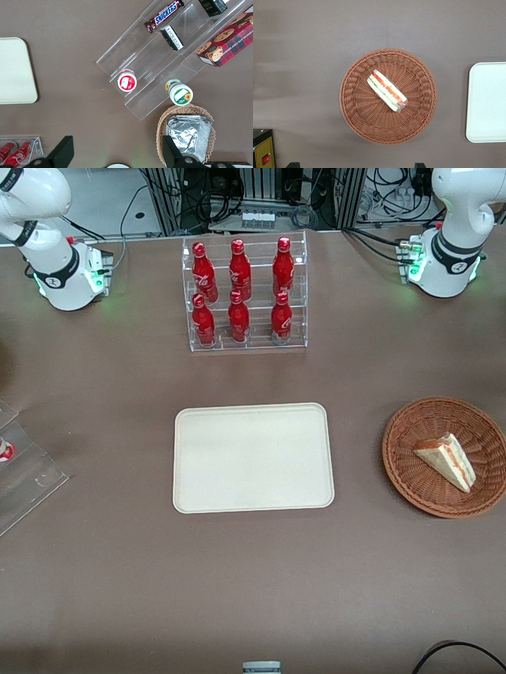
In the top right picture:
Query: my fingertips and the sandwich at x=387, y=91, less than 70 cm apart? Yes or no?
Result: Yes
